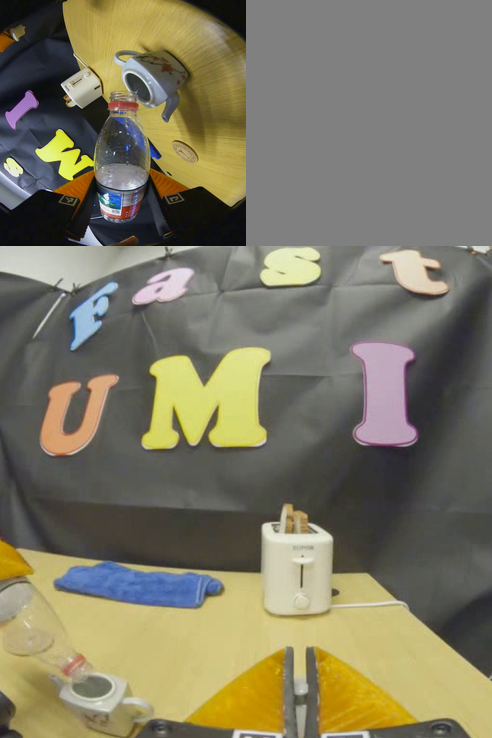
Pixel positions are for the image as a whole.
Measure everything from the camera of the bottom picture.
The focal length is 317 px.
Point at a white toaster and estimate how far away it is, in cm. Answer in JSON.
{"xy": [296, 568], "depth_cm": 53.5}
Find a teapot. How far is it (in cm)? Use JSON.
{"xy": [101, 702], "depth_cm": 18.5}
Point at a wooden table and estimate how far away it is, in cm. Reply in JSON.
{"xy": [205, 639], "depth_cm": 44.4}
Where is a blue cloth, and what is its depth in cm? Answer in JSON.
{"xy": [139, 583], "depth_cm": 60.3}
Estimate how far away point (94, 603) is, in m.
0.517
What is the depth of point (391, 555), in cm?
77.3
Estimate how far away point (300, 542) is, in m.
0.529
